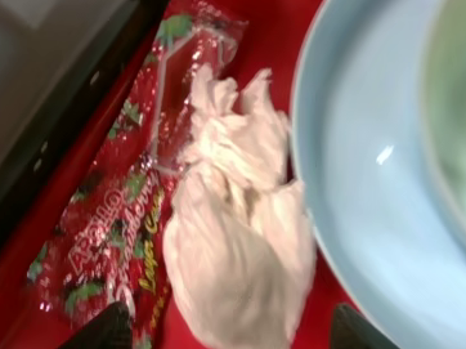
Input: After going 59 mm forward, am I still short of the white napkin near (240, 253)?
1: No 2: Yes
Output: 1
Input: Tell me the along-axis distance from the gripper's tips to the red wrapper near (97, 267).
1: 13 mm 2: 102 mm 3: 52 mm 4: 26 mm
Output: 3
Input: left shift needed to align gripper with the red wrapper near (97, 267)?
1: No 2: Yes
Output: 2
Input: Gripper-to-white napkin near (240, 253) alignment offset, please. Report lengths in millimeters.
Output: right: 3 mm, up: 1 mm
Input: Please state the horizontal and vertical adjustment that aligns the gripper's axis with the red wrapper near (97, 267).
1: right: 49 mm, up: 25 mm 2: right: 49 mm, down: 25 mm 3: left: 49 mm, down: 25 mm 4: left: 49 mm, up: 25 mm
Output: 3
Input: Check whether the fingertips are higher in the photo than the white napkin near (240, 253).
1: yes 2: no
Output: 2
